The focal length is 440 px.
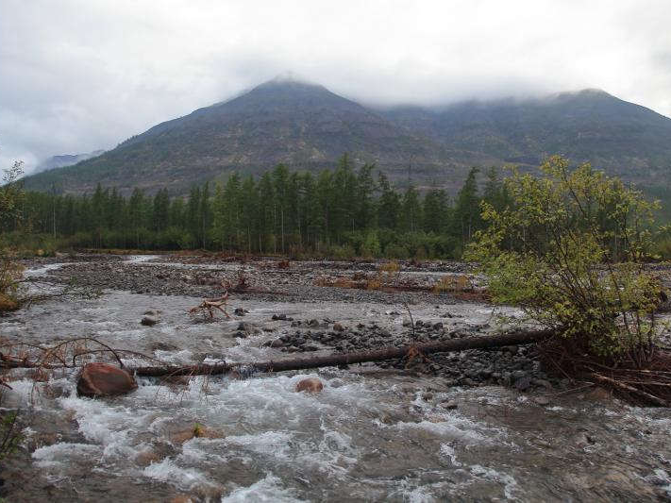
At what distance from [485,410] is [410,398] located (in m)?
1.44

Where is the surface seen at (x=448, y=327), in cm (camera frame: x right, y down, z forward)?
(388, 262, 1521)

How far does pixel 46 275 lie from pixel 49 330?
24.4m

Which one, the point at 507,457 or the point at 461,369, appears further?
the point at 461,369

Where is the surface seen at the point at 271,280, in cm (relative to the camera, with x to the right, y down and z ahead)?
(-474, 216, 3270)

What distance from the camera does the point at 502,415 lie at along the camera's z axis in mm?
7943

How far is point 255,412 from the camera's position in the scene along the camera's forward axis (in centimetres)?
801

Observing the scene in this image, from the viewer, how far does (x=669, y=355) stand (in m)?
9.86

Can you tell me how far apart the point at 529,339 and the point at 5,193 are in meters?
17.9

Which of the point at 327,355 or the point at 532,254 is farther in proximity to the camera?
the point at 327,355

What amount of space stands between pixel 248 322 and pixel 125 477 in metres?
10.7

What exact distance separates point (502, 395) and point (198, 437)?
587 centimetres

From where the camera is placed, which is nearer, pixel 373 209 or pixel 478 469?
pixel 478 469

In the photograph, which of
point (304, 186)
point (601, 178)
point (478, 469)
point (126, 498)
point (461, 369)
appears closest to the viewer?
point (126, 498)

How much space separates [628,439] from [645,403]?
1.83 metres

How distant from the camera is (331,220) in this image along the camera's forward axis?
74.8 metres

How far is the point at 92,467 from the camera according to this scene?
5962 mm

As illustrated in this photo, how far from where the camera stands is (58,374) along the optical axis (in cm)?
915

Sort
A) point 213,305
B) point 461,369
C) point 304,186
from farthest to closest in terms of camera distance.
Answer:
point 304,186, point 213,305, point 461,369

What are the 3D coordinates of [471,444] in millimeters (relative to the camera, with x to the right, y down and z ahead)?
(2122, 3006, 6925)

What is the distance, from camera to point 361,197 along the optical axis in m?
78.6

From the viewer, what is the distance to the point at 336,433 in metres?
7.30

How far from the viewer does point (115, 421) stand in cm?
736
